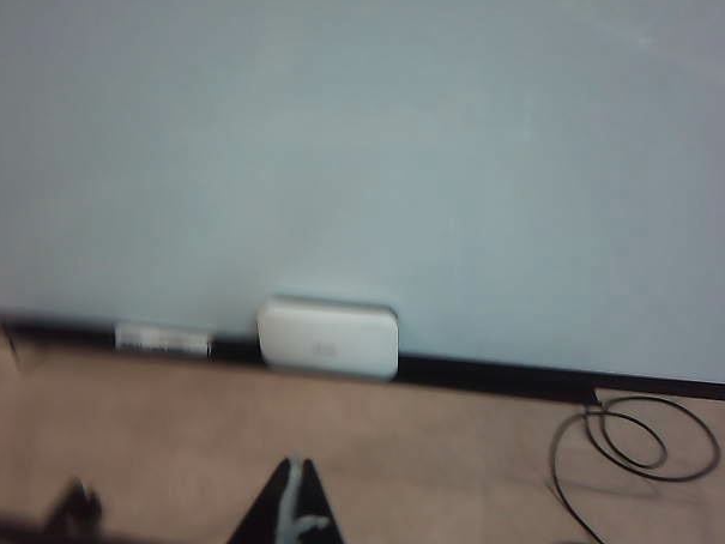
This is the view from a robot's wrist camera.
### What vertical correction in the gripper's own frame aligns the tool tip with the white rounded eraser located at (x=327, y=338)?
You'd move 22.9cm down.

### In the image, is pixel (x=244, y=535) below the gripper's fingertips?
Yes.

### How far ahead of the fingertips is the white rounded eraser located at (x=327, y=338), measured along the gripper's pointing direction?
The white rounded eraser located at (x=327, y=338): 30.5cm.

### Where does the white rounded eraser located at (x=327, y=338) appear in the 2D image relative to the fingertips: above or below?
In the 2D image, the white rounded eraser located at (x=327, y=338) is above the fingertips.

